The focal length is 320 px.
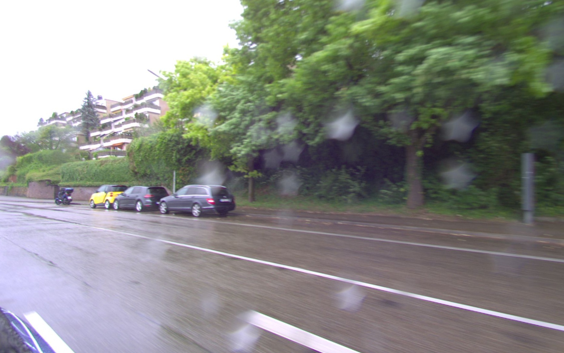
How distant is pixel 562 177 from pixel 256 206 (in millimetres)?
14025

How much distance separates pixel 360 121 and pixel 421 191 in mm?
3959

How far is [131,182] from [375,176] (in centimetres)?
1918

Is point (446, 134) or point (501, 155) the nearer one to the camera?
point (501, 155)

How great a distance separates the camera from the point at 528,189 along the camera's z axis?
36.4 feet

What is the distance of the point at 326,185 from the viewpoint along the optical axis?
17.3 m

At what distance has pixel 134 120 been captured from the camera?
53.0 m

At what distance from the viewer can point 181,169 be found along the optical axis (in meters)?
22.8

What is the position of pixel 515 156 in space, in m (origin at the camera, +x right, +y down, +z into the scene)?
(9.68, -0.81, 13.17)

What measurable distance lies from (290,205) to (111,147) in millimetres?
46877

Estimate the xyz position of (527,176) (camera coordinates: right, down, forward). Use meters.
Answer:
(9.94, -0.01, 12.84)

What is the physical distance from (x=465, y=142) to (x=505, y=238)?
10520mm

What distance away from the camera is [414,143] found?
45.7 ft

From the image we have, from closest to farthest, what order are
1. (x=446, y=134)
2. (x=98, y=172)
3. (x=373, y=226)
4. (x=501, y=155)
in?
1. (x=373, y=226)
2. (x=501, y=155)
3. (x=446, y=134)
4. (x=98, y=172)

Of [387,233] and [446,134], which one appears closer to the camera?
[387,233]

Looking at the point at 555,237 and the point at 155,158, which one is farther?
the point at 155,158

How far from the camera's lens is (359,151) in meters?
16.6

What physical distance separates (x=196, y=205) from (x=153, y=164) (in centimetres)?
1069

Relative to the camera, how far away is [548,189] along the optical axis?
12850 mm

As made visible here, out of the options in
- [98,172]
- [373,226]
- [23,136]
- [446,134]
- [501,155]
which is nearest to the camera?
[373,226]

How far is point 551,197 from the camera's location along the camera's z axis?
41.3ft

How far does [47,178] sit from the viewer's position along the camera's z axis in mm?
36712

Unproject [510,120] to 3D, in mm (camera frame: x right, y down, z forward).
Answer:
(9784, -2313, 13627)
